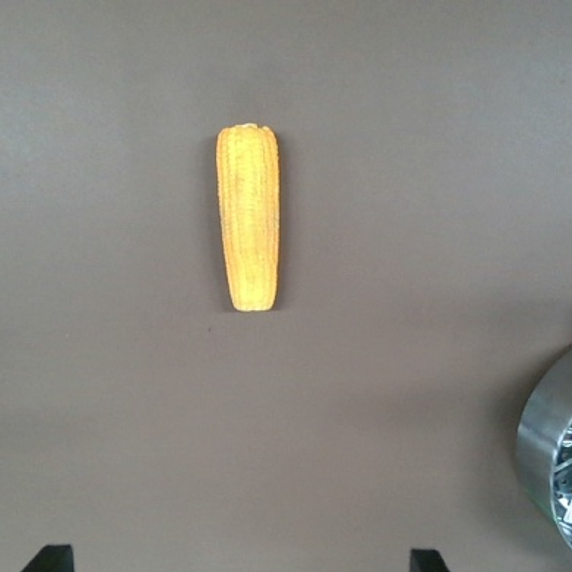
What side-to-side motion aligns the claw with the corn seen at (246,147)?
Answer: 1.7 centimeters left.
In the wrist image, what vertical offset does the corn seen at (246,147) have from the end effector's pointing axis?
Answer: 19.0 centimeters up.
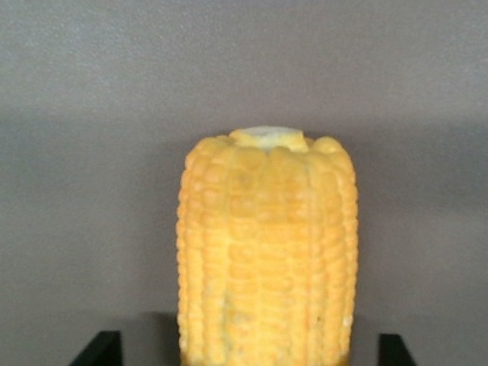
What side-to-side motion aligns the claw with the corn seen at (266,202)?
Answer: 0.6 centimeters right.
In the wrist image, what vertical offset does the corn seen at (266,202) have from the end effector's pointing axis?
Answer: 6.1 centimeters up.
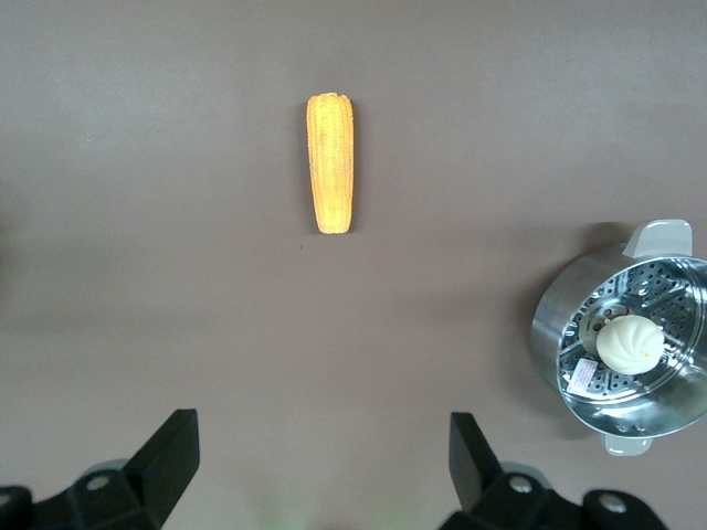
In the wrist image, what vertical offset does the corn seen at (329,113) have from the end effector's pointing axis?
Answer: 18.8 centimeters up.
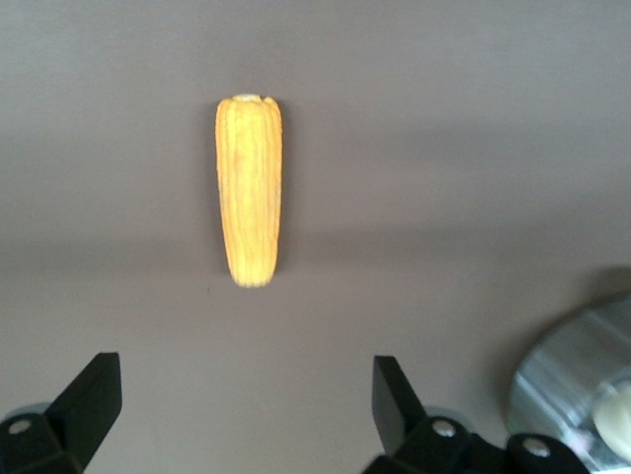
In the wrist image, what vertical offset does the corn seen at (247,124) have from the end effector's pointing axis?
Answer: 10.3 centimeters up.
